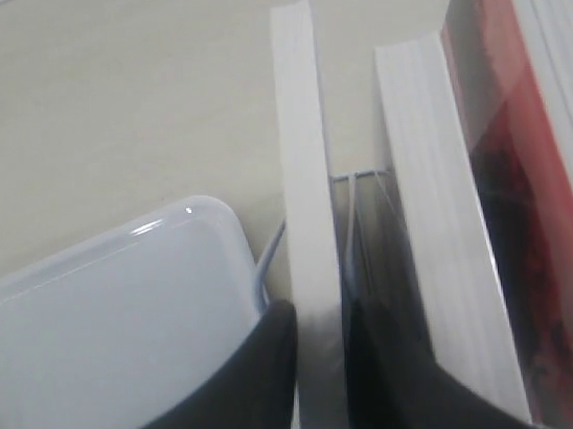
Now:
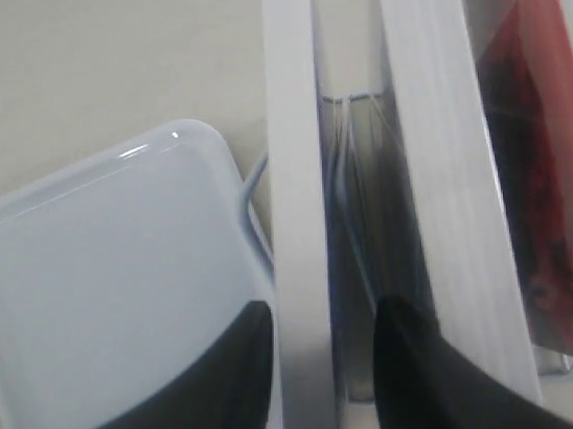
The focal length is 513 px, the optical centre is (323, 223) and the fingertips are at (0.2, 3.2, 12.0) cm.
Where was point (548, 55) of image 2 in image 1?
[537, 151]
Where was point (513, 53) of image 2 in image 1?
[505, 146]
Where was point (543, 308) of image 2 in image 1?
[546, 386]
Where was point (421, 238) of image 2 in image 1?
[424, 307]
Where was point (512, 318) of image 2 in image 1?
[511, 383]
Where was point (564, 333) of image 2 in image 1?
[567, 411]
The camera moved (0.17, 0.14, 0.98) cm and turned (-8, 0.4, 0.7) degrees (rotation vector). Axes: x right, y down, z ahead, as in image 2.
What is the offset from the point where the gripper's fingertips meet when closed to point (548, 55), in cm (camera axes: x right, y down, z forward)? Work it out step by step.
In image 1: (537, 151)
Lens distortion: small, but there's too little parallax to triangulate reliably
Depth by eye ≈ 12.2 cm
Right of the camera = (x − centre x) × depth / focal length = (548 − 323) × 12.2 / 513 = 5.4 cm
Down from the camera = (y − centre y) × depth / focal length = (55 − 223) × 12.2 / 513 = -4.0 cm
Offset = (right, down, depth) − fingertips = (5.4, -4.0, 12.2) − (0.2, 3.2, 12.0) = (5.2, -7.2, 0.2) cm
Between the fingers? no
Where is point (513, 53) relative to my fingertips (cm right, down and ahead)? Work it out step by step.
In image 1: (505, 146)
Lens distortion: small
Without the rotation = (505, 146) rotated by (8, -0.4, -0.7) degrees = (505, 69)
Shift in y = 69 − 53 = 16 px
Pixels from centre = 69 − 223 = -154 px
Depth = (focal length × move down − pixels from centre × move ahead) / shift = (513 × 0.14 − (-154) × 0.98) / 16 = (71.82 − (-150.92)) / 16 = 222.74 / 16 = 13.9 cm
Right of the camera = (x − centre x) × depth / focal length = (513 − 323) × 13.9 / 513 = 5.1 cm
Down from the camera = (y − centre y) × depth / focal length = (53 − 223) × 13.9 / 513 = -4.6 cm
Offset = (right, down, depth) − fingertips = (5.1, -4.6, 13.9) − (0.2, 3.2, 12.0) = (4.9, -7.8, 1.9) cm
Between the fingers? no
